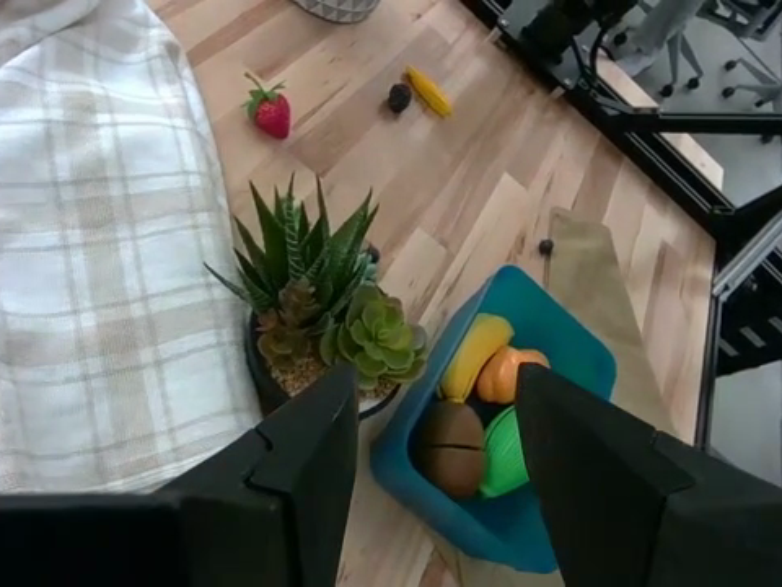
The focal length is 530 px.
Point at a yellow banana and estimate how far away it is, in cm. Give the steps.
Position in the image: (422, 83)
Endpoints: (408, 67), (448, 114)
Size in the image = sqrt((448 - 408)^2 + (114 - 67)^2) = 62 px
Real size ≈ 6.4 cm
Depth = focal length * real size / size in the image = 530 * 6.4 / 62 = 54.7 cm
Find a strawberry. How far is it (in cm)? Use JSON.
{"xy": [267, 106], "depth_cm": 41.6}
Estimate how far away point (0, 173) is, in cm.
29.4
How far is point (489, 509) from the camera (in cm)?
38.9
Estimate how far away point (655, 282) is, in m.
0.630
